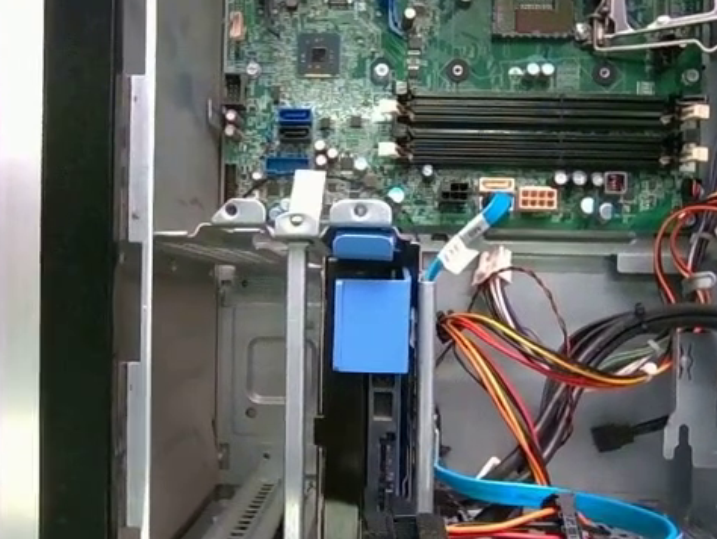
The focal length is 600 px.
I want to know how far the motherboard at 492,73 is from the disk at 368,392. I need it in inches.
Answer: 8.2
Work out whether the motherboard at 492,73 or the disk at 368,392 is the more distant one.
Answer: motherboard
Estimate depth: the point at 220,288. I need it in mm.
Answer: 325
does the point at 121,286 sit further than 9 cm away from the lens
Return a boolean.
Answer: true
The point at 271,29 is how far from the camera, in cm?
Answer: 31.4
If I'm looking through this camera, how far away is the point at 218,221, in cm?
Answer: 16.9
